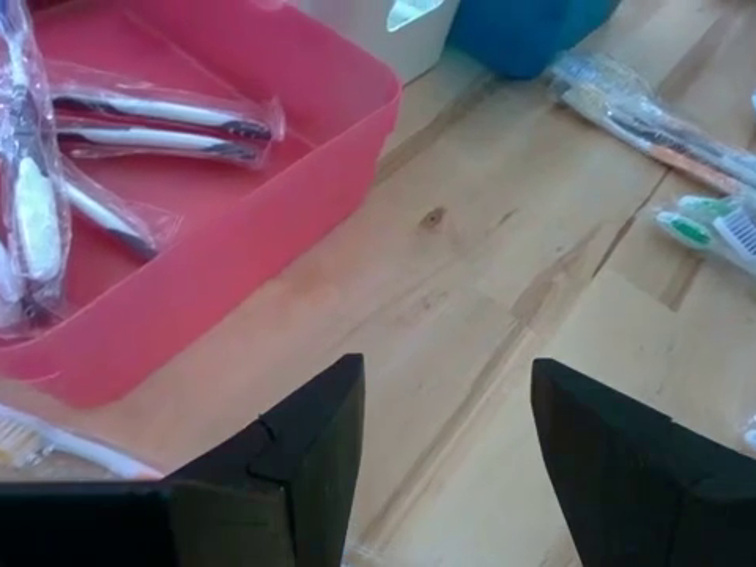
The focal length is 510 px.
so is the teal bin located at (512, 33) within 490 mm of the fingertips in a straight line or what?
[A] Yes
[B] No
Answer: A
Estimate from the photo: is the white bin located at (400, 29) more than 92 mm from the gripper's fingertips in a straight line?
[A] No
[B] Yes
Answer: B
